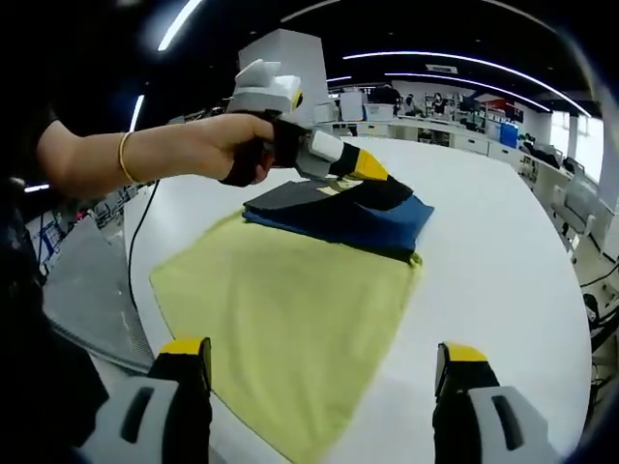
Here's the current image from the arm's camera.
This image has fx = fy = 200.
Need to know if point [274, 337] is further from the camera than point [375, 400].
Yes
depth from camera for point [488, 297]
About 167 mm.
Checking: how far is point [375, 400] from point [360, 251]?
My estimate is 176 mm.
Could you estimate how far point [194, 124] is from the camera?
I'd estimate 129 mm.
